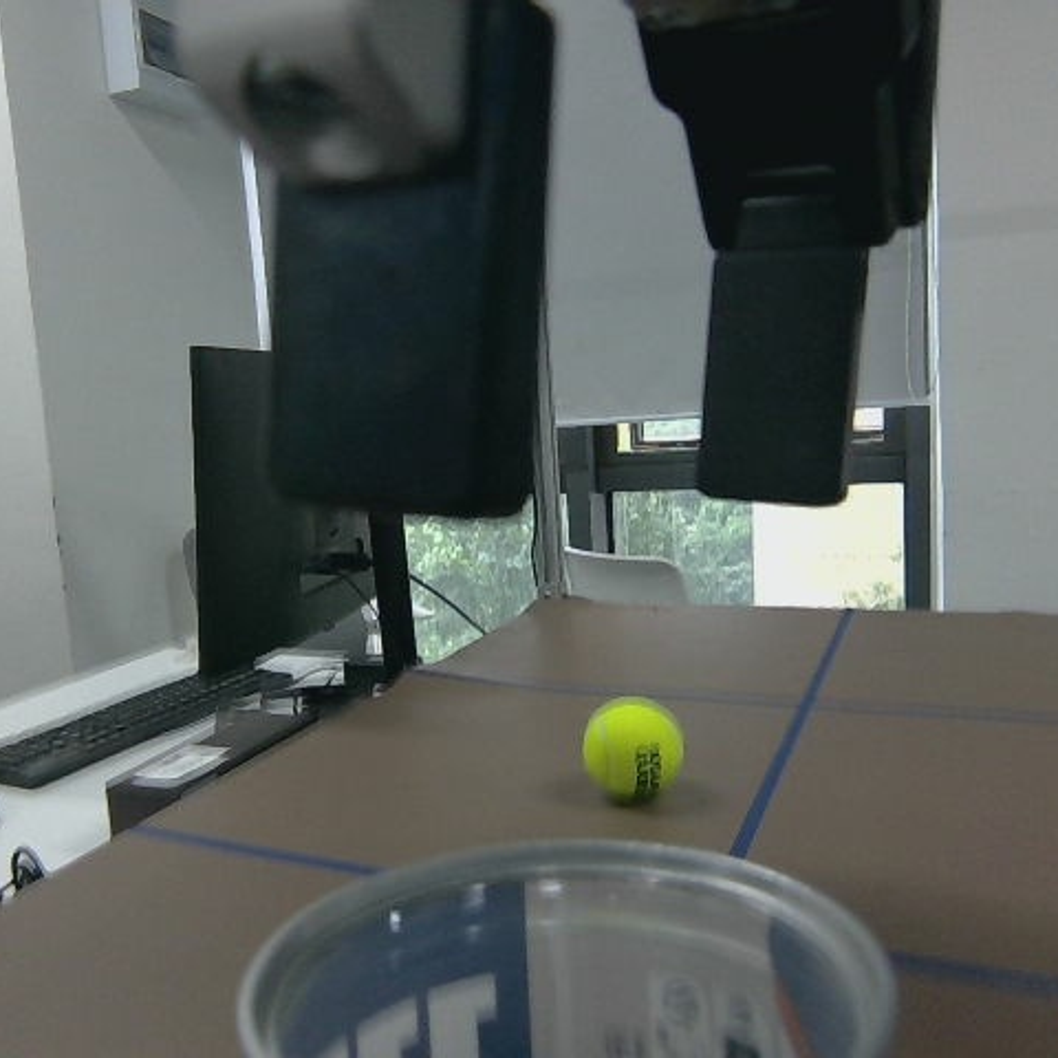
Which direction should a lid resting on the monitor be shifted in the image to cover the yellow tennis ball instead, left or right?
right
Which side, left or right, should the arm veer to deliberately nudge the monitor?
left
